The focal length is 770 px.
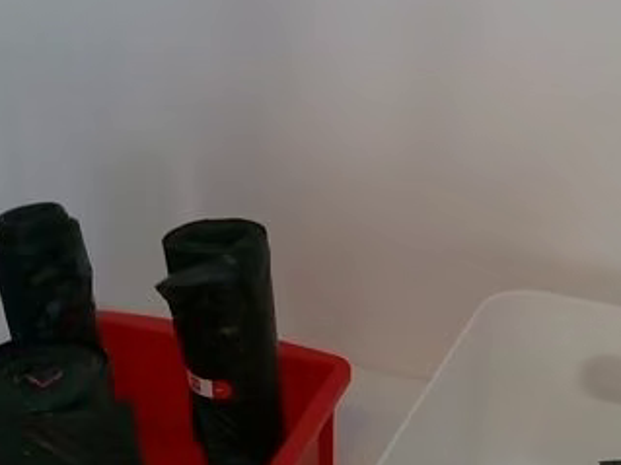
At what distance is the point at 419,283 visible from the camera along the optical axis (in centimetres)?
50.4

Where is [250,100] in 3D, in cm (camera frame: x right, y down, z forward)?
(-3.7, -8.4, 49.8)

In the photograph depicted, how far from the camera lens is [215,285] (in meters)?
0.346

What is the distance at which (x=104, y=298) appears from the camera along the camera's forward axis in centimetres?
63.0

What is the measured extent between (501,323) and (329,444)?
0.118 metres

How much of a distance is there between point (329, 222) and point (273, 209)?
41mm

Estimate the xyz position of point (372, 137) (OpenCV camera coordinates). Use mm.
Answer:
(39, -58, 473)

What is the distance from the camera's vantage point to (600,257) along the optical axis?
440 millimetres

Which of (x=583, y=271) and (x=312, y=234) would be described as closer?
(x=583, y=271)

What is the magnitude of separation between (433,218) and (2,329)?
34.3 cm

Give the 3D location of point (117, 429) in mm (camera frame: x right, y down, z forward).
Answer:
(-63, 65, 263)

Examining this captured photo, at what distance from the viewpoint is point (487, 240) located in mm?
469

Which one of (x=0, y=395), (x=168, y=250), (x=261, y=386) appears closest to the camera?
(x=0, y=395)

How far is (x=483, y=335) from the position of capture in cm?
39.2

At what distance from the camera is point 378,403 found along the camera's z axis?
51.0cm

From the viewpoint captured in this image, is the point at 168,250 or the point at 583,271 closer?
the point at 168,250

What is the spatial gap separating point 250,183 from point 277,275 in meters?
0.069

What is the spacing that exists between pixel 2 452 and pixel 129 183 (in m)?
0.331

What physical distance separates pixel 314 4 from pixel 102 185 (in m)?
0.220

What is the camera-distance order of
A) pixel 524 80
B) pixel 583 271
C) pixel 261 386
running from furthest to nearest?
1. pixel 583 271
2. pixel 524 80
3. pixel 261 386

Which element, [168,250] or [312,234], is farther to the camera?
[312,234]

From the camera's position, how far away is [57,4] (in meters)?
0.528

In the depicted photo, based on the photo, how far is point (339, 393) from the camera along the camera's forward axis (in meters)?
0.407
